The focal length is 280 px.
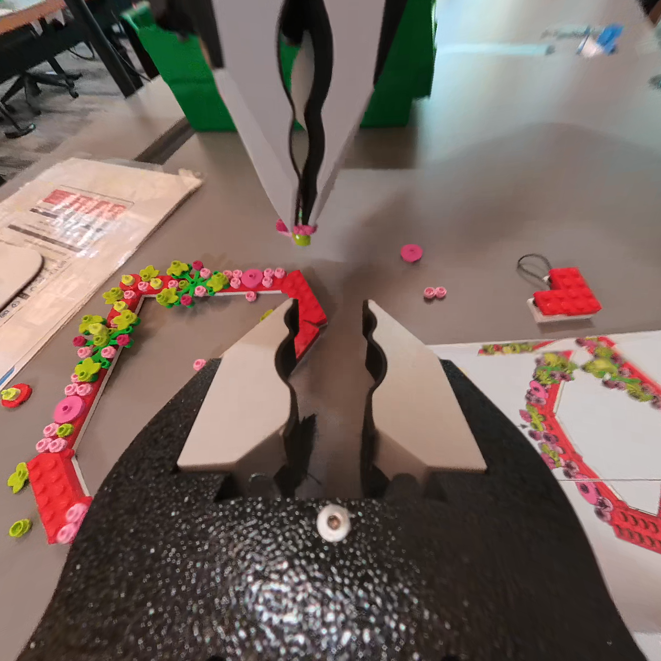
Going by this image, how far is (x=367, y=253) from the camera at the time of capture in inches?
8.58

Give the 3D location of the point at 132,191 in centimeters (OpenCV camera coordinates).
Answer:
(-21.0, -14.7, 29.4)

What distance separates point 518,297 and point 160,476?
211mm

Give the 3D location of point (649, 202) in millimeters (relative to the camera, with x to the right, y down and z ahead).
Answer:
(245, -98, 213)

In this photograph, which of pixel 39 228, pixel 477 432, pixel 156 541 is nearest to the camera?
pixel 156 541

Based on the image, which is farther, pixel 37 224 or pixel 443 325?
pixel 37 224

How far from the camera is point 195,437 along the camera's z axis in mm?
68

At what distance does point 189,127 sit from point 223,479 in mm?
457

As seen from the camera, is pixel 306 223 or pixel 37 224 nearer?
pixel 306 223

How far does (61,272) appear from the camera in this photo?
9.57 inches

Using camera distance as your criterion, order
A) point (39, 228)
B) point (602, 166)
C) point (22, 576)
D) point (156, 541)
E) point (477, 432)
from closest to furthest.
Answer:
point (156, 541) → point (477, 432) → point (22, 576) → point (602, 166) → point (39, 228)

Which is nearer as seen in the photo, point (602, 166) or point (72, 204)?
point (602, 166)

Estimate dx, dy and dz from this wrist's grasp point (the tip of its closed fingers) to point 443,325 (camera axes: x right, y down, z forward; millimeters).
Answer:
(73, 12, 28)

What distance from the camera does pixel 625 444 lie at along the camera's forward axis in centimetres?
13.4

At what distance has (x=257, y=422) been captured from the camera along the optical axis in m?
0.072

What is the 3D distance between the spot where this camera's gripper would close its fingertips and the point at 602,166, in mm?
280

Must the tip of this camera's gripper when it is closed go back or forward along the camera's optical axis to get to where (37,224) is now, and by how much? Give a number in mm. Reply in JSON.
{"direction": "forward", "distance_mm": 131}

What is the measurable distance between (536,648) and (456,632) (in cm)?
1.0

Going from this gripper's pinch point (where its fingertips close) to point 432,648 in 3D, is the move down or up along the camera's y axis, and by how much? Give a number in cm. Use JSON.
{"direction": "down", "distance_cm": 5.8}

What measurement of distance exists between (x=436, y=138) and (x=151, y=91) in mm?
460

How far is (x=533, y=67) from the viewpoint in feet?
1.128

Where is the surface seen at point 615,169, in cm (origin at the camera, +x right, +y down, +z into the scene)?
(24.2, -13.7, 23.6)

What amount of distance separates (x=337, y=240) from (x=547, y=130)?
247mm

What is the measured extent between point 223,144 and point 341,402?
340 millimetres

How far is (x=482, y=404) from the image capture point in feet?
0.256

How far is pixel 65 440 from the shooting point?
15.9 centimetres

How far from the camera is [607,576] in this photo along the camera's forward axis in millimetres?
112
